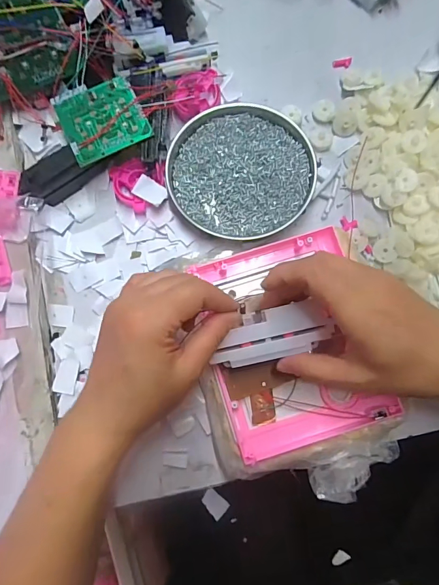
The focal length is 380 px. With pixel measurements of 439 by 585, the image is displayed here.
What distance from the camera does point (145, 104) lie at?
348 millimetres

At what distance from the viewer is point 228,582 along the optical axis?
37.6 cm

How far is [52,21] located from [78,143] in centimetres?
10.3

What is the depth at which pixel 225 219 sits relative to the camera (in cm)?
36.3

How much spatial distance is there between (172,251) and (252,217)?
0.271 ft

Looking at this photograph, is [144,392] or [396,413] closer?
[144,392]

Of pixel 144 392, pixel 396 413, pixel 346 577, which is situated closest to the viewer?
pixel 144 392

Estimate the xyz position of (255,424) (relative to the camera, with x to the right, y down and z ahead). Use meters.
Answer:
(0.029, 0.107, 0.309)

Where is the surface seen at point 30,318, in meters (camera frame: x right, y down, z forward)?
(-0.170, 0.023, 0.340)

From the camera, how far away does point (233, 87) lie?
0.396 meters

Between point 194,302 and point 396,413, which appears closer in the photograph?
point 194,302

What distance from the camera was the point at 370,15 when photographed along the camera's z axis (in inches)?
15.95

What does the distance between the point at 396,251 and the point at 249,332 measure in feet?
0.581

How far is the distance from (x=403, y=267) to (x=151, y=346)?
255 millimetres

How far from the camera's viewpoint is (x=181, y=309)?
233mm

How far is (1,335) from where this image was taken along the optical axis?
33.8 centimetres

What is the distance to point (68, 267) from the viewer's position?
0.362 meters

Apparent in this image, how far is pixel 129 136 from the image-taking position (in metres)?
0.344

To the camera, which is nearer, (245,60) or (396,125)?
(396,125)

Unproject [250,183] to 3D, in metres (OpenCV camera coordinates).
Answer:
(0.030, -0.106, 0.366)

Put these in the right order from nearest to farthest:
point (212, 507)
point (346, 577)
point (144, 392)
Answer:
point (144, 392)
point (346, 577)
point (212, 507)

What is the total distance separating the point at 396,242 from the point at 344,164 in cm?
9.2

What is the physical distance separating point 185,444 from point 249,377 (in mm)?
88
